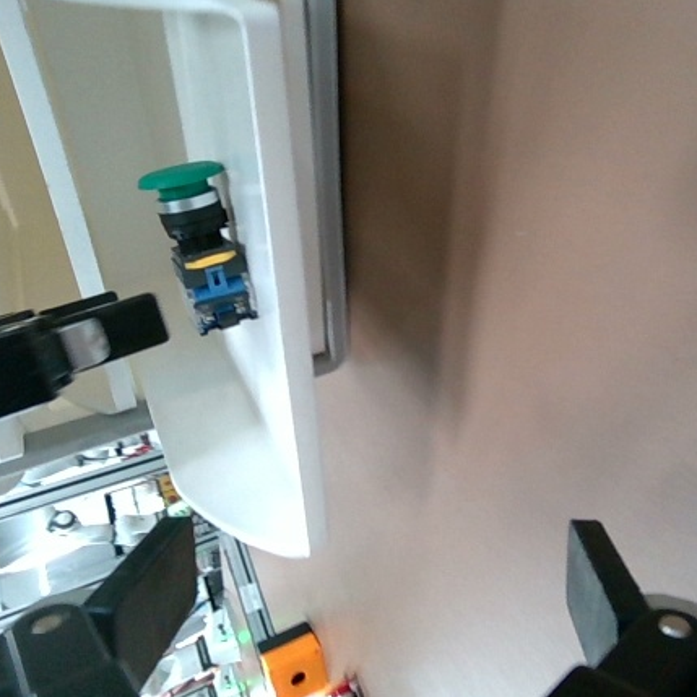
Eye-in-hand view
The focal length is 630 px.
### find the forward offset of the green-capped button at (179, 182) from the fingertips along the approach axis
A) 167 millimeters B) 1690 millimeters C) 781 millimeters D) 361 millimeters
A

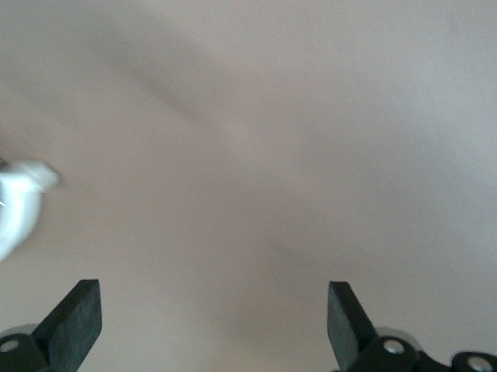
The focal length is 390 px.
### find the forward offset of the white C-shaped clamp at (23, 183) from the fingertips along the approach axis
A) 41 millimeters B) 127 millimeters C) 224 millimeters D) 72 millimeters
B

